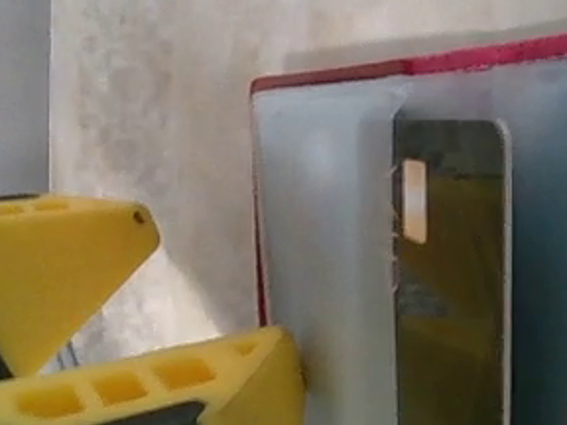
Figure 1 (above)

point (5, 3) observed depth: 56.0 cm
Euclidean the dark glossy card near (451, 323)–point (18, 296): 16.1 cm
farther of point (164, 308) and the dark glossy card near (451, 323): Point (164, 308)
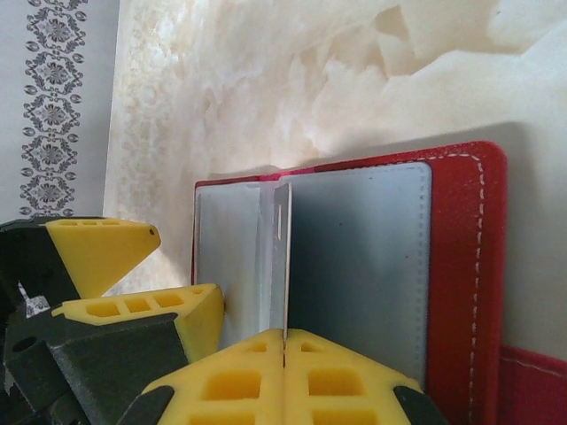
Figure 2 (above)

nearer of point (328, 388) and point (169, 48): Point (328, 388)
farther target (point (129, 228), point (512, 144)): Point (129, 228)
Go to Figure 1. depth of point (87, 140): 41.5 cm
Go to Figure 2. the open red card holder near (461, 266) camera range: 7.5 cm
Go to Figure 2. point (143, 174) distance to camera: 32.7 cm
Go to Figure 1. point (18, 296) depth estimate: 22.8 cm
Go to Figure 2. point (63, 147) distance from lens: 53.3 cm
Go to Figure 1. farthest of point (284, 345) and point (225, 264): Point (225, 264)
